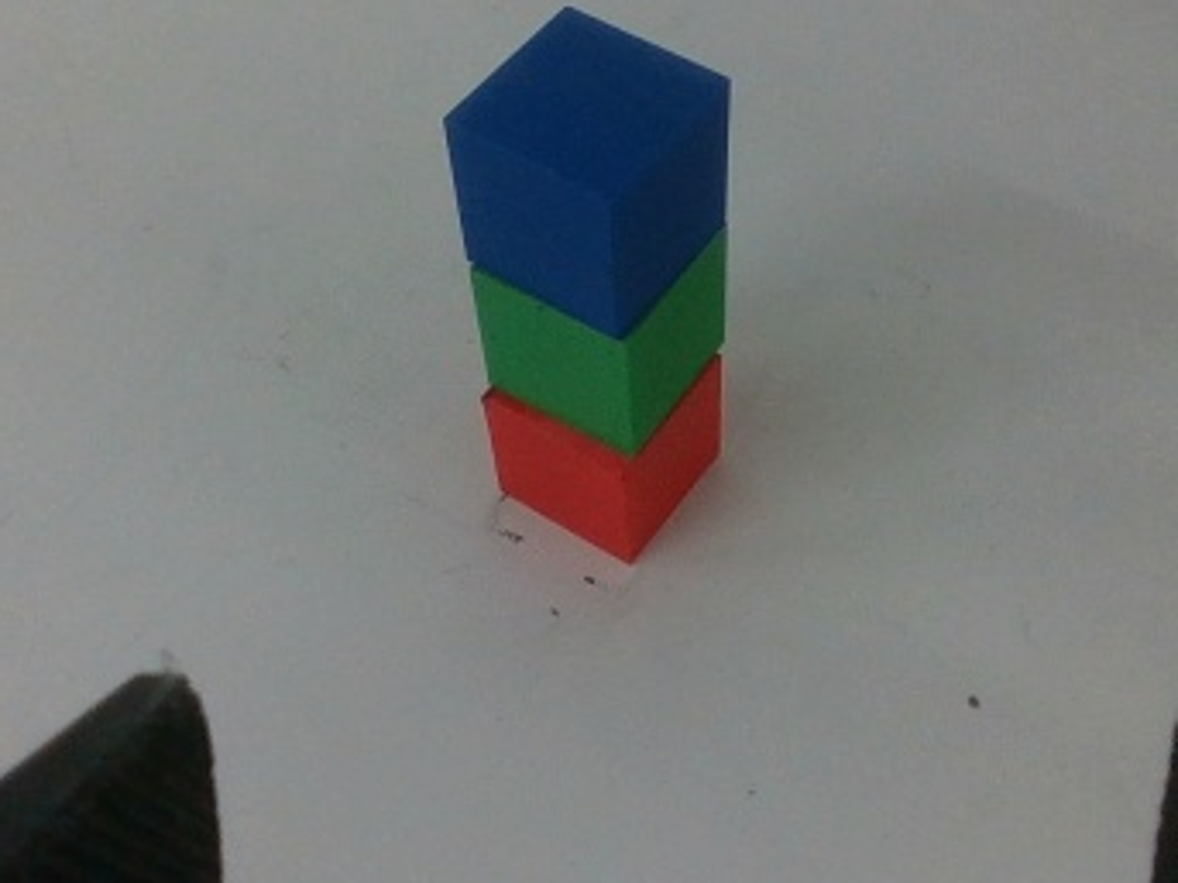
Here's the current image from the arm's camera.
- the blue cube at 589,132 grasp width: 7 cm.
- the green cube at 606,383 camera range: 41 cm.
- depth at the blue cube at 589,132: 36 cm.
